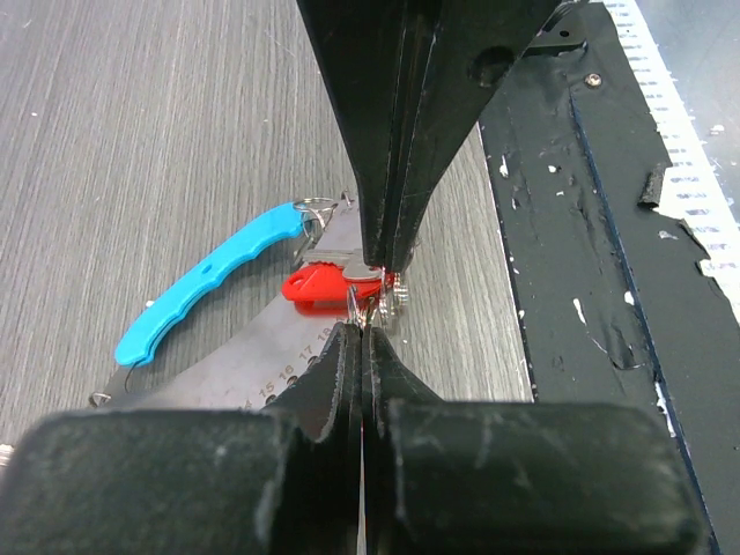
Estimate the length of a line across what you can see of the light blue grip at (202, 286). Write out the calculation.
Physical size ≈ 11.3 cm
Edge pixels: (116, 361), (294, 209)
Size in the image = √((294 − 116)² + (361 − 209)²) = 234 px
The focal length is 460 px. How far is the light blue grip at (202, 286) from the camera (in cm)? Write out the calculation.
Distance = focal length × physical size ÷ size in the image = 460 × 11.3 ÷ 234 = 22.2 cm
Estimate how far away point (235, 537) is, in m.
0.029
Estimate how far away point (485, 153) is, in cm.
27.3
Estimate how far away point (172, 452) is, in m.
0.032
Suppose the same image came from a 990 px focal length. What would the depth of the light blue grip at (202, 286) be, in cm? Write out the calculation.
Distance = focal length × physical size ÷ size in the image = 990 × 11.3 ÷ 234 = 47.8 cm
